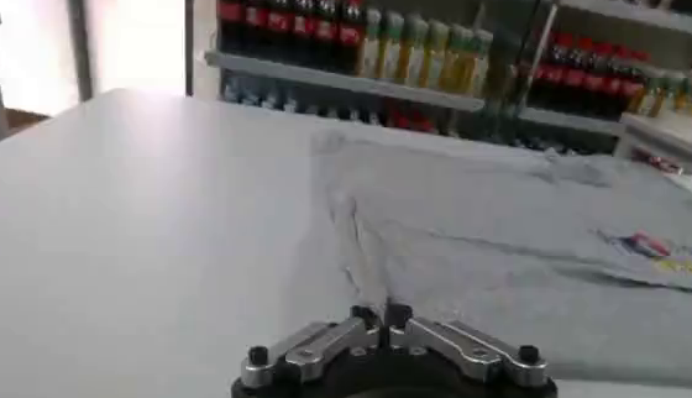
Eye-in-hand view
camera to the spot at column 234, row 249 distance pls Its depth is about 263mm.
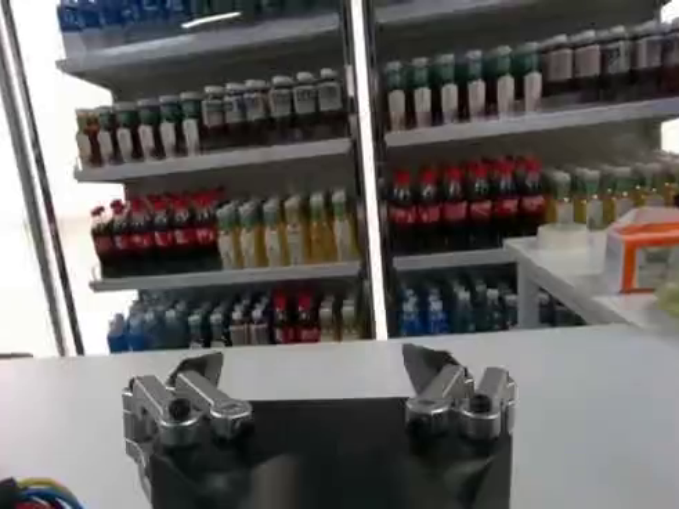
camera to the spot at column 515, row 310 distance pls Its depth is about 1361mm.
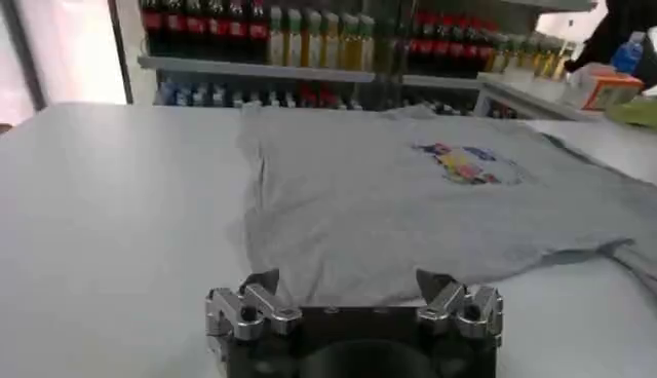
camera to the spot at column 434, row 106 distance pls Its depth is about 1538mm.
